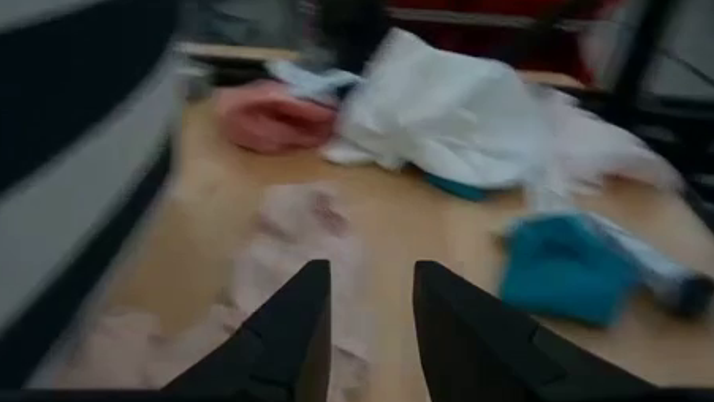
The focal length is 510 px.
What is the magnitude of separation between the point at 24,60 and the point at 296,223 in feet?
0.962

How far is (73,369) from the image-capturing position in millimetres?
304

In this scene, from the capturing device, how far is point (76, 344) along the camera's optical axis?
318 millimetres

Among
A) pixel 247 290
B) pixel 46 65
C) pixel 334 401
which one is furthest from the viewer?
pixel 247 290

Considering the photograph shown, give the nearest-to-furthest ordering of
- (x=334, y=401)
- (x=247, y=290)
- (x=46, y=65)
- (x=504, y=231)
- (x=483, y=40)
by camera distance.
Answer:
(x=46, y=65)
(x=334, y=401)
(x=247, y=290)
(x=504, y=231)
(x=483, y=40)

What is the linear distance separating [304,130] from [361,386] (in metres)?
0.323

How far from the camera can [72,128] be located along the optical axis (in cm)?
23.3

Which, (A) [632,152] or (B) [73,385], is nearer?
(B) [73,385]

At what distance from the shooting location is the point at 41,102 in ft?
0.670

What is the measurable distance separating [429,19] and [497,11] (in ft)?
0.851

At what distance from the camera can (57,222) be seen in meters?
0.249

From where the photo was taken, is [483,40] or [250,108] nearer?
[250,108]

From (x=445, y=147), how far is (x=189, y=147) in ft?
0.911

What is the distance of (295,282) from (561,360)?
46 millimetres

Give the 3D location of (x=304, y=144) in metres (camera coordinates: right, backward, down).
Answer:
(-0.059, -0.572, -0.063)

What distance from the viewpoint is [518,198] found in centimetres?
52.8

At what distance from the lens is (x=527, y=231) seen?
42.8cm

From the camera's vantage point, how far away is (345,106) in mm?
566

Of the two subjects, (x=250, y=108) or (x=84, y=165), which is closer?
(x=84, y=165)

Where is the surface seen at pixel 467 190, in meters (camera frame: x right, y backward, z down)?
(0.109, -0.515, -0.010)

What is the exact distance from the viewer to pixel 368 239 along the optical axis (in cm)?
44.9

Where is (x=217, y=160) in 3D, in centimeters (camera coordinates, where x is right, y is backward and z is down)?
(-14.9, -54.1, -4.3)

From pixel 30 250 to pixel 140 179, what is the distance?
0.133m
